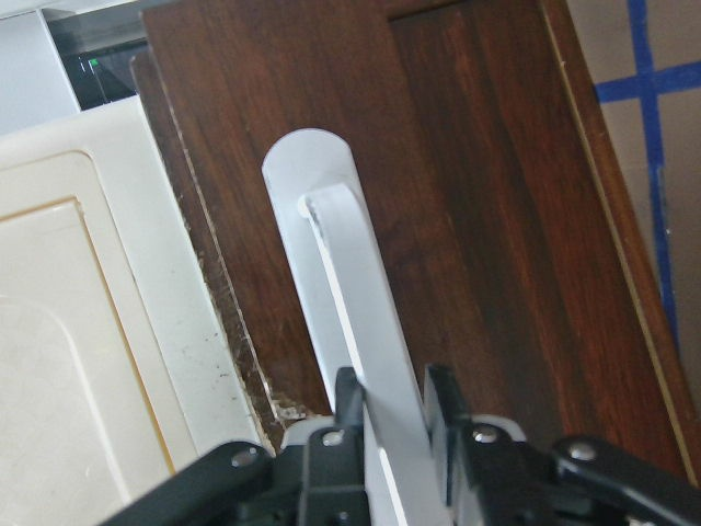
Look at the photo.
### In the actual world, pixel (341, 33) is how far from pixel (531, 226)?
13.0 cm

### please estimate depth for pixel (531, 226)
24.8 cm

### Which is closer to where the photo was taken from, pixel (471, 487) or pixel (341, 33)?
Pixel (471, 487)

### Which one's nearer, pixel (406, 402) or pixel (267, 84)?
Pixel (406, 402)

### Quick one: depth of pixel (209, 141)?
16.7 cm

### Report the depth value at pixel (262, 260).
16.7 cm

